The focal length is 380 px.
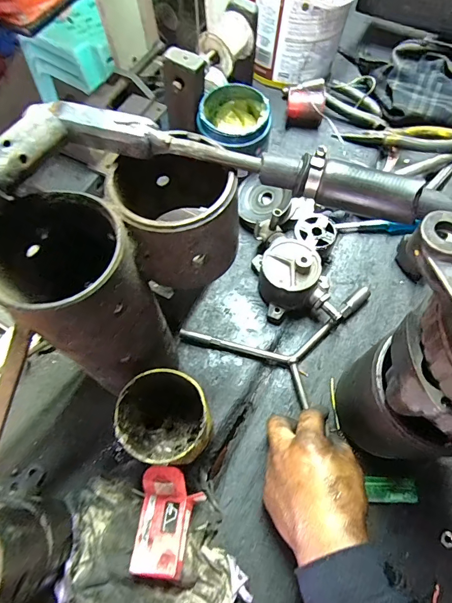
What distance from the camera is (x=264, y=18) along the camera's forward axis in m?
0.562

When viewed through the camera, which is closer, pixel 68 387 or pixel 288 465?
pixel 288 465

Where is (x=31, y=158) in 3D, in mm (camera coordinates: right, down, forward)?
(-117, -85, 239)

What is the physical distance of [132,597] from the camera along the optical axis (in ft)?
1.103

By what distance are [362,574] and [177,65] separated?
52.6 centimetres

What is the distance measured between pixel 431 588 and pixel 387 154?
0.550m

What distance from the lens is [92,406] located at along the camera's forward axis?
0.419 metres

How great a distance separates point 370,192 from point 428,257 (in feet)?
0.205

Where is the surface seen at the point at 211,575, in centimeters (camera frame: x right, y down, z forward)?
(-1.3, 25.2, 33.9)

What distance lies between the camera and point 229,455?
409mm

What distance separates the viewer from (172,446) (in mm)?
363

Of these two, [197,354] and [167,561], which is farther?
[197,354]

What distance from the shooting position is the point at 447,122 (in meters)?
0.557

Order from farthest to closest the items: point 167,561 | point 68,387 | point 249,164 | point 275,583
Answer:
1. point 68,387
2. point 275,583
3. point 167,561
4. point 249,164

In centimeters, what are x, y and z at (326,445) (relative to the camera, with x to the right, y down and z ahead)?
(8.9, 12.8, 32.9)

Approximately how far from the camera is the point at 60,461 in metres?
0.393

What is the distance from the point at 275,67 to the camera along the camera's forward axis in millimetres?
614

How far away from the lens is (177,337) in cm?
44.9

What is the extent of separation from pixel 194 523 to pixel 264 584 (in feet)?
0.294

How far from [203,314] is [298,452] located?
206 mm

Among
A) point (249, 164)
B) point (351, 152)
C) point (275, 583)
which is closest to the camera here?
point (249, 164)

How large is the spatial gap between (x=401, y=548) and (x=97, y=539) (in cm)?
29.8

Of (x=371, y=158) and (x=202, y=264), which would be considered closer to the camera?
(x=202, y=264)
